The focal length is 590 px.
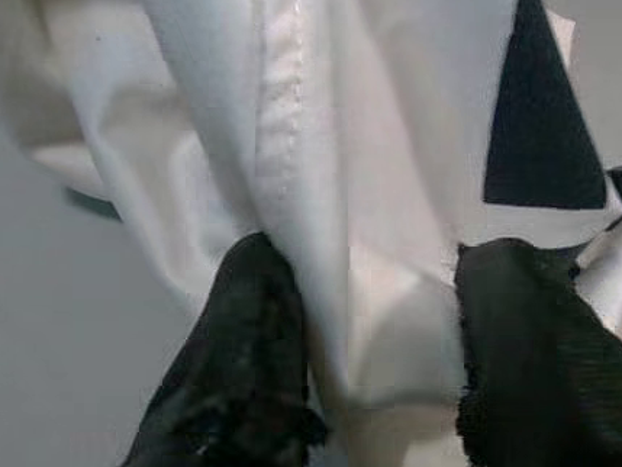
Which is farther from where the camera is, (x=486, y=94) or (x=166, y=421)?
(x=486, y=94)

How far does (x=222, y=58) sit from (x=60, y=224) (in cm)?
11.5

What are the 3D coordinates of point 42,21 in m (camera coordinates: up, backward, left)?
(0.050, -0.139, 0.063)

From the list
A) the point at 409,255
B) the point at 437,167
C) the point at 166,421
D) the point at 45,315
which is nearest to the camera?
the point at 166,421

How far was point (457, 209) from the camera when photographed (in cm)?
12.6

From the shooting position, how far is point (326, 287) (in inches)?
2.96

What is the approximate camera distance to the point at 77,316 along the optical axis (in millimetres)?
152

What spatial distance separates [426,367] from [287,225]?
0.029 meters

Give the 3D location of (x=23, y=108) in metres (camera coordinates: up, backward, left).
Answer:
(0.031, -0.146, 0.070)

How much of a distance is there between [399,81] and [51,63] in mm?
84

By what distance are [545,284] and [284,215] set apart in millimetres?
34

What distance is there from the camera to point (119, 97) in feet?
0.451

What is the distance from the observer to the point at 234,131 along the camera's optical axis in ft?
0.242

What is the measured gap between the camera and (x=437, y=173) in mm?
119

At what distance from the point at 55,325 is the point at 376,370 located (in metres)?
0.100

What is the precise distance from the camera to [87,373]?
0.472ft

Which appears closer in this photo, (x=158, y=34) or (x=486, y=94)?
(x=158, y=34)

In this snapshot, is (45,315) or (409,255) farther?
(45,315)

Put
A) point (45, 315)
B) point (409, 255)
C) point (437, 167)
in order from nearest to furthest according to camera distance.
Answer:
point (409, 255) < point (437, 167) < point (45, 315)

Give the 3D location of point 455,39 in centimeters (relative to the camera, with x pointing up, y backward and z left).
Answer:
(3.8, -11.1, -2.8)

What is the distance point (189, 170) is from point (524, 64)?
8.1cm

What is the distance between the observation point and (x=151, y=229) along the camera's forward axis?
0.482 feet

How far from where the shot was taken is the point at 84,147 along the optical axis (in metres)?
0.159
